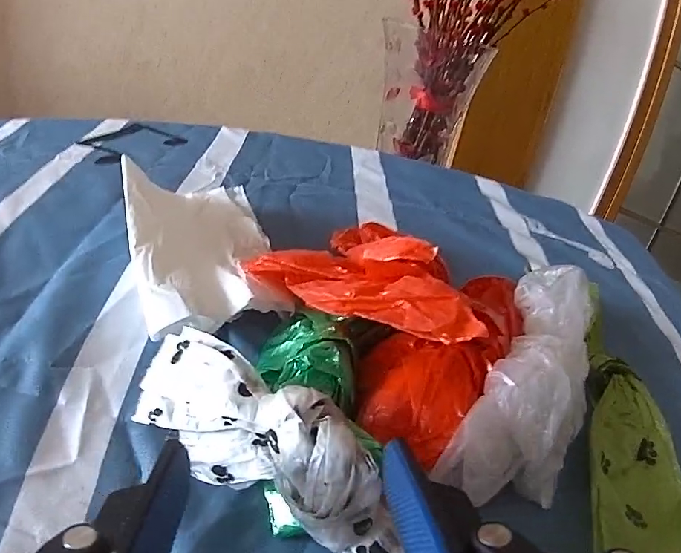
**Question:** Quick one: depth of point (486, 237)? Use centimetres.
**Answer:** about 35.0 cm

**Question:** Given point (281, 156) and point (255, 508), return the one closer to the camera.
**Answer:** point (255, 508)

**Question:** which is deeper point (191, 303) or point (259, 486)
**Answer:** point (191, 303)

**Question:** Assess if point (416, 407) is at a larger distance from the camera than point (503, 303). (yes/no)
**Answer:** no

